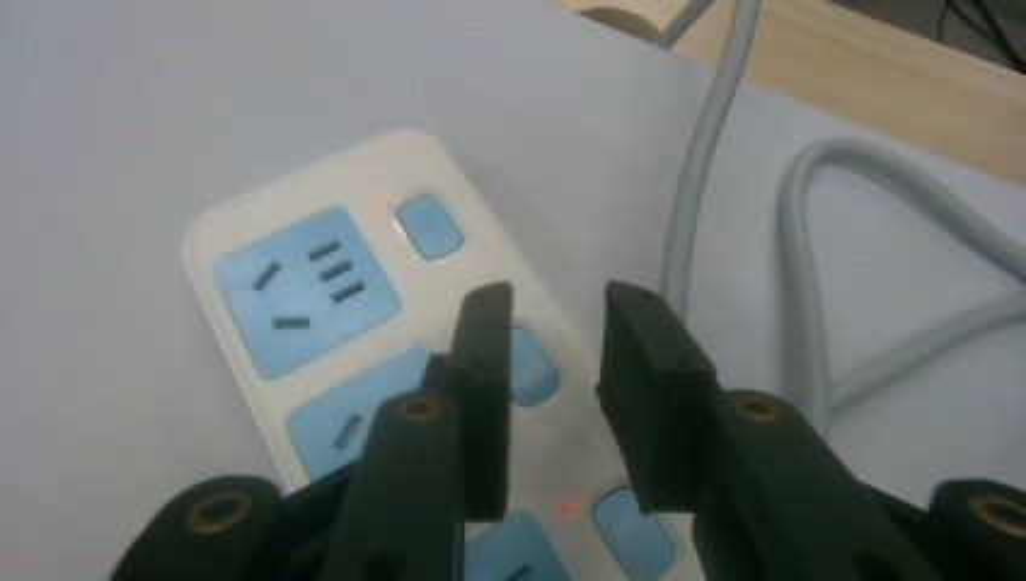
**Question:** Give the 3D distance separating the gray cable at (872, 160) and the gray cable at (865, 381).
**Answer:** Approximately 83mm

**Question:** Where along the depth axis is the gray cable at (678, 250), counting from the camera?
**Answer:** Approximately 137mm

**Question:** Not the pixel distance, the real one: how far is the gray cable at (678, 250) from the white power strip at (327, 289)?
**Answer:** Approximately 88mm

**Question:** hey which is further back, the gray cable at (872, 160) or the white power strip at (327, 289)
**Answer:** The gray cable

